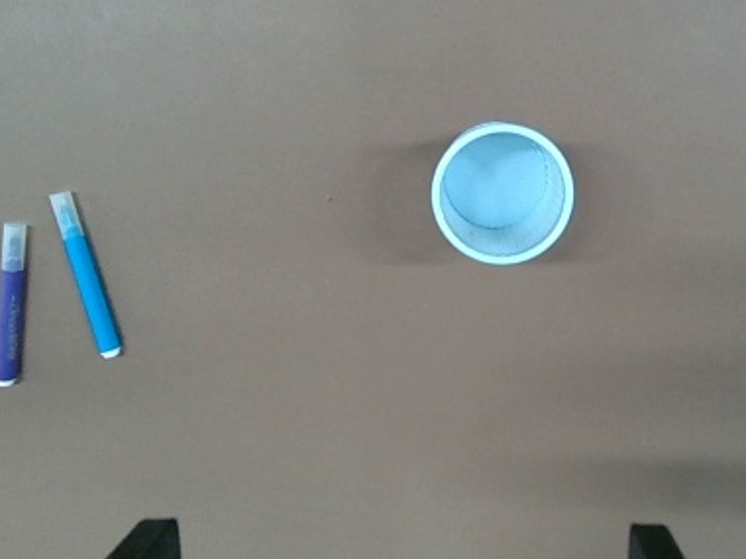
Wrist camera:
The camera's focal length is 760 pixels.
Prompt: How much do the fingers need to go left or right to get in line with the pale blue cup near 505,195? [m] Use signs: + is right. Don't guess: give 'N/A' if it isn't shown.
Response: +0.045

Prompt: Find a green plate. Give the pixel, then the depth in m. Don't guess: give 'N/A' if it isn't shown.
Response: N/A

